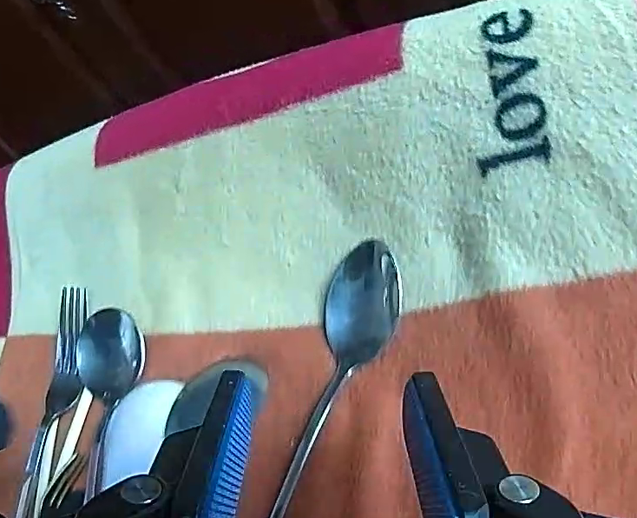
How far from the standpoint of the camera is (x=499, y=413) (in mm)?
146

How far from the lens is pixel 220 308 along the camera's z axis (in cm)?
21.7

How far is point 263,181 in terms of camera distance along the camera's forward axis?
0.689ft

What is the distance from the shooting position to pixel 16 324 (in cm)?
28.9

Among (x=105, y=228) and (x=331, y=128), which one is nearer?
(x=331, y=128)

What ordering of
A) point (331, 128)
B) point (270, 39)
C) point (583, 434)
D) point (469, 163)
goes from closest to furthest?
point (583, 434) < point (469, 163) < point (331, 128) < point (270, 39)

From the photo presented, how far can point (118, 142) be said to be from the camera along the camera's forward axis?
0.804 feet

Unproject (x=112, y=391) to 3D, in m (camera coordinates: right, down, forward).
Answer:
(-0.092, 0.060, 0.223)

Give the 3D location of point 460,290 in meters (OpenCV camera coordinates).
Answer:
(0.046, 0.010, 0.169)

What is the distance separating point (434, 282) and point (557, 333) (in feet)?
0.149

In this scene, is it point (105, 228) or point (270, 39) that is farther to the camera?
point (270, 39)

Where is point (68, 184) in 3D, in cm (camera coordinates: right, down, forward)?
(-13.4, -4.0, 26.4)

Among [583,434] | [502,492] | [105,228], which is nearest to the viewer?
[502,492]

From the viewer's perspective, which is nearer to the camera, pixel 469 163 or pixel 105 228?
pixel 469 163

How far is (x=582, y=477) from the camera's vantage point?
12.5 cm

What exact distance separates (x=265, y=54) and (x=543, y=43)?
576mm

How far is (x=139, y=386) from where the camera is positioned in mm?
220

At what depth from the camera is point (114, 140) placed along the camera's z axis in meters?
0.246

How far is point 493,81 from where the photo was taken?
6.43 inches

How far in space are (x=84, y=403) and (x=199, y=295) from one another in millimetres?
78

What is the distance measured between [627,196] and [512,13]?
72mm

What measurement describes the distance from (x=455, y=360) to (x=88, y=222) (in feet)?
0.641

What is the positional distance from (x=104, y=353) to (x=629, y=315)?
0.210 m
